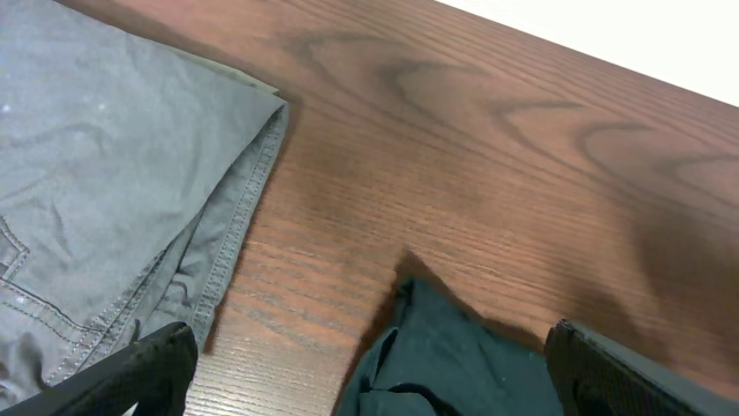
To get the tool pointing straight at the black fabric at <440, 368>, which way do I go and by how much?
Answer:
5.5 centimetres right; 17.4 centimetres down
In gripper-forward terms, how far away is the black fabric at <440, 368> from the tips?
Answer:
14.2 centimetres
